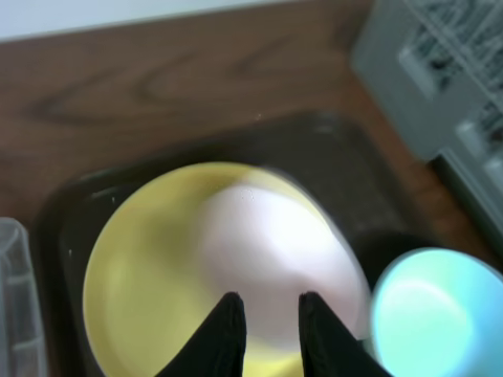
(1) aligned with the black tray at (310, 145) within 3.8 cm?
A) Yes B) No
Solution: B
(2) What forward distance along the gripper's axis separates the fingertips from the black tray?
A) 44.8 cm B) 24.9 cm C) 80.8 cm
Solution: B
